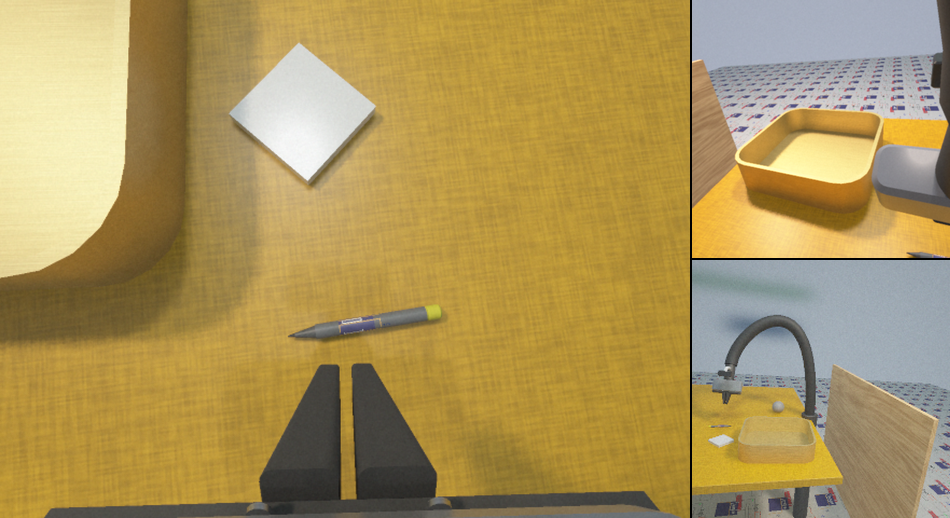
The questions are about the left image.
Work out which of the pen at pixel (371, 322) and point (112, 120) is closer to the camera. Point (112, 120) is closer to the camera.
What depth does the camera see the tile at pixel (303, 114) at (centimetres)? Roughly 24.2 cm.
Could you estimate how far point (383, 8) is from the camera (centimetres)? 26.5 cm or so.
What's the z-distance of point (379, 178) from the camera (centimetres)? It's 24.8 cm away.
What's the distance from my viewpoint to point (588, 245) (centimetres)? I'd say 24.7 cm.
